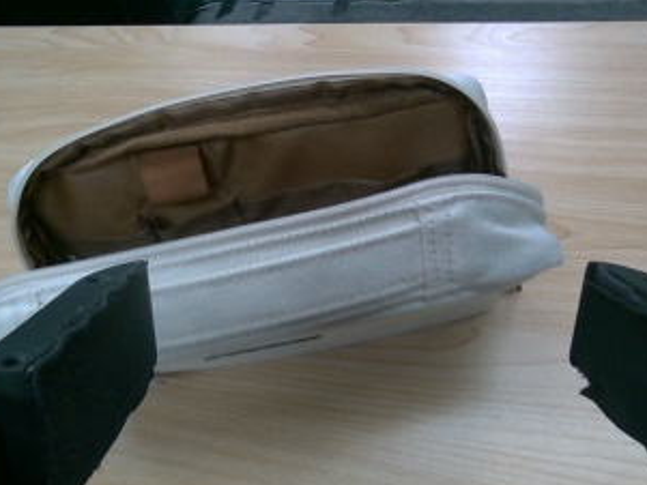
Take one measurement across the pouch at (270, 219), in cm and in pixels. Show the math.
Physical size ≈ 19.5 cm
Edges: (26, 262), (511, 178)
Size in pixels = √((511 - 26)² + (262 - 178)²) = 492 px
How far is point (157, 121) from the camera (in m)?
0.176
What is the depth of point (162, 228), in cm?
20.1
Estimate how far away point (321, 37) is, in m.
0.363
